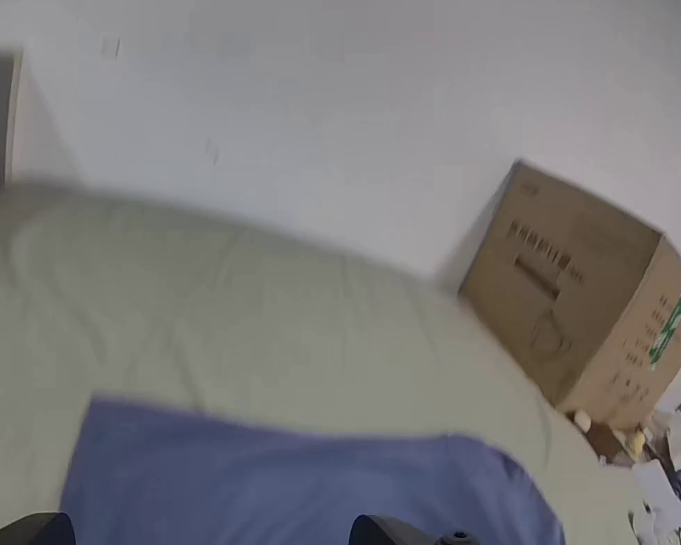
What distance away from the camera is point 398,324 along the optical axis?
0.878m

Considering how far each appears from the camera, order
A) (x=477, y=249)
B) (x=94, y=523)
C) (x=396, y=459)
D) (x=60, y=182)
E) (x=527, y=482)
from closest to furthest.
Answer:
(x=94, y=523) < (x=396, y=459) < (x=527, y=482) < (x=60, y=182) < (x=477, y=249)

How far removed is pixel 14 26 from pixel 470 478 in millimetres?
1441

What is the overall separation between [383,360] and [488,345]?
482 millimetres

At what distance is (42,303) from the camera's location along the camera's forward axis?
0.444 metres

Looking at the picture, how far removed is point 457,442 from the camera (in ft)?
1.722

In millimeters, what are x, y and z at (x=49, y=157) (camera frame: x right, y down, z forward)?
(-792, -376, 898)

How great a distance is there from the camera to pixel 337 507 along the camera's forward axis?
36.6 cm

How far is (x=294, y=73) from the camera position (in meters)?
1.012

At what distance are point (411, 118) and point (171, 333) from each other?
3.109 ft

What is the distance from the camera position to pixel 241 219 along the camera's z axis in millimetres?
1133

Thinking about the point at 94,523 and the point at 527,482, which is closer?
the point at 94,523

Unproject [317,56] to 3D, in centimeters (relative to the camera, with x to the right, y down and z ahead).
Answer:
(-2.5, -59.1, 100.7)

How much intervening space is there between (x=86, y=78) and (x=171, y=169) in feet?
1.189

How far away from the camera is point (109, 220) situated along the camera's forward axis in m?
0.786

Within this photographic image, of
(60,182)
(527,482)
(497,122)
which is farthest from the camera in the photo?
(497,122)

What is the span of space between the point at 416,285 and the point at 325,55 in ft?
2.320

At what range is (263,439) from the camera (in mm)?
410

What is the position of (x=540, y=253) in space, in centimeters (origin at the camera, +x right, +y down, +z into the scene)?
(59.7, -7.6, 111.4)

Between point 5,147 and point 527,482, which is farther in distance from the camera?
point 5,147

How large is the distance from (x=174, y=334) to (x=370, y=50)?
945 mm

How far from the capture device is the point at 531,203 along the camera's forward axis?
1188 mm

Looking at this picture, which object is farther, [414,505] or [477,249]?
[477,249]
